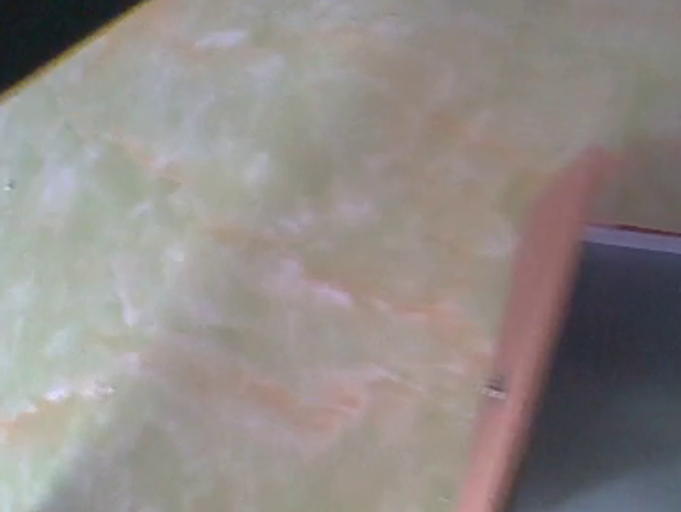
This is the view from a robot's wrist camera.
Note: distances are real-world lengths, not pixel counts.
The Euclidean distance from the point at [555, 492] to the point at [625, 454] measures 2.2 centimetres.
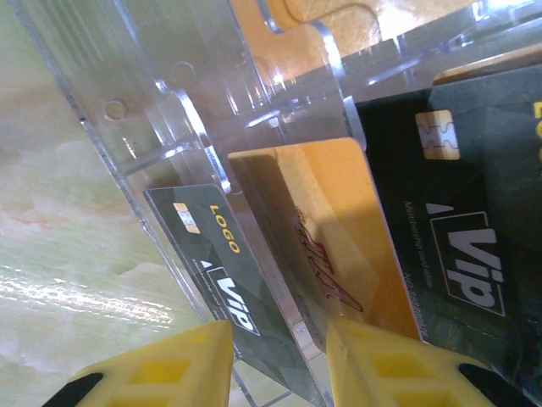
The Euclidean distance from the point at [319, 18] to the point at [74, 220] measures 10.5 centimetres.
